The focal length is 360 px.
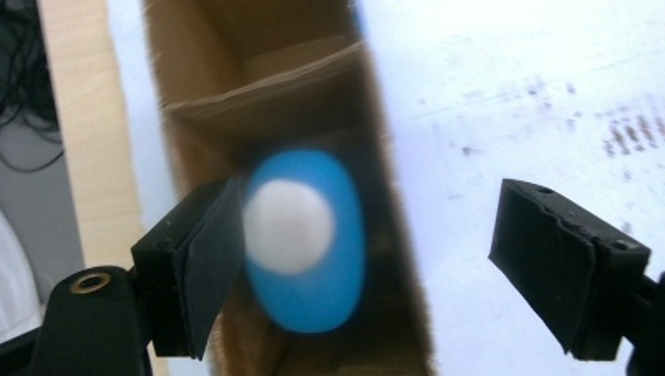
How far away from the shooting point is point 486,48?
31.4 centimetres

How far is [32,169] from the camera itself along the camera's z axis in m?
1.106

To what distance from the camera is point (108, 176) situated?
362mm

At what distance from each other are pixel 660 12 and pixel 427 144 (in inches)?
8.82

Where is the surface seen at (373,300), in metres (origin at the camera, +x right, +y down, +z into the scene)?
(0.036, 0.097, 0.311)

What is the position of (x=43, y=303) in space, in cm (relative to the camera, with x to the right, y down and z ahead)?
(-85.3, 34.3, 105.8)

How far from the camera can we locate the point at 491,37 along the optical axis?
1.032 ft

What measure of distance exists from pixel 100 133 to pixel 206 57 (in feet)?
0.675

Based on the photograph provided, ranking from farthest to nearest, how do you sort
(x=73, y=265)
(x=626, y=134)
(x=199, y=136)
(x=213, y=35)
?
(x=73, y=265) → (x=626, y=134) → (x=213, y=35) → (x=199, y=136)

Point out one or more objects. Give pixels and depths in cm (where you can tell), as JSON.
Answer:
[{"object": "bottle", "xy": [304, 237]}, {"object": "box", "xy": [232, 80], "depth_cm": 28.3}]

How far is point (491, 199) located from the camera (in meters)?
0.306

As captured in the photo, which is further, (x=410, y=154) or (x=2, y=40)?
(x=2, y=40)

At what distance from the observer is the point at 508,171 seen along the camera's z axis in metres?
0.306

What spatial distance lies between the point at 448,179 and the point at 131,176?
0.303 meters

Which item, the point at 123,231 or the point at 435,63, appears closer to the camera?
the point at 435,63

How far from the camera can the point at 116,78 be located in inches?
14.42

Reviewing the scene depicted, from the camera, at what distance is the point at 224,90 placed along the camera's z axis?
0.842ft

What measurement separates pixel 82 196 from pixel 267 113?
275mm
